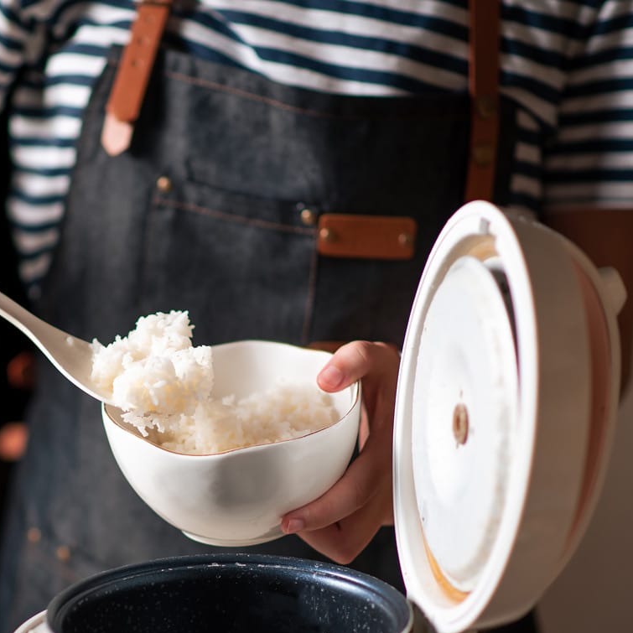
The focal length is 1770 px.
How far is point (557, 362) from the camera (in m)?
0.69
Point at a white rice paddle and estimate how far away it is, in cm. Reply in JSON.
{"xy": [33, 329], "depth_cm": 96.2}
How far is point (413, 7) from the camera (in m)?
1.10
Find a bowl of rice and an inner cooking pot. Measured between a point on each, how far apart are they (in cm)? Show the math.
Bowl of rice: at (222, 428), depth ≈ 90.4 cm
Inner cooking pot: at (230, 625), depth ≈ 87.0 cm
Difference in the image plane ≈ 9.7 cm
Depth difference = 90.4 - 87.0 = 3.4 cm
Total distance = sqrt(difference in the image plane^2 + depth difference^2) = sqrt(9.7^2 + 3.4^2) = 10.3 cm
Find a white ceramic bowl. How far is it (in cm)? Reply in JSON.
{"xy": [245, 472], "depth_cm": 86.6}
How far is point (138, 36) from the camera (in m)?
1.13
